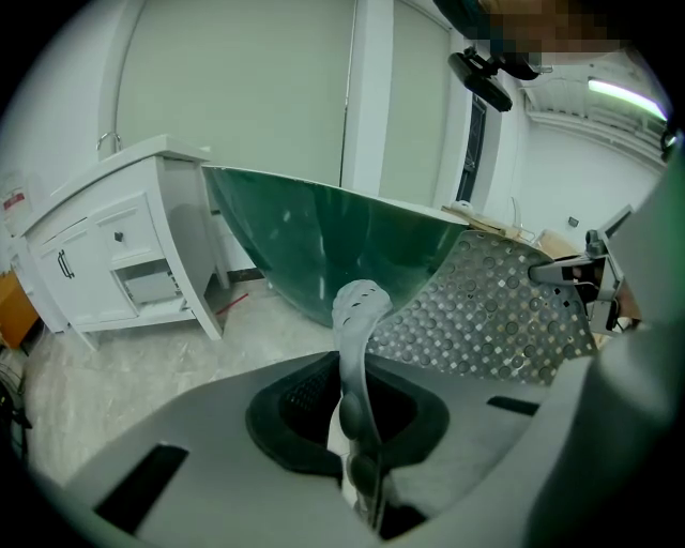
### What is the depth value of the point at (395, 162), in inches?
about 44.7 in

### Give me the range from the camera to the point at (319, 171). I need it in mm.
about 1021 mm

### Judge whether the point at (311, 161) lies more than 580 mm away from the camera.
yes

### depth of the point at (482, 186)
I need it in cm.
about 152.5 cm

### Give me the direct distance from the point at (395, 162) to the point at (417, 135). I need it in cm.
about 36.8 cm

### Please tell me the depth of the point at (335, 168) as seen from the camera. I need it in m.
about 1.054 m

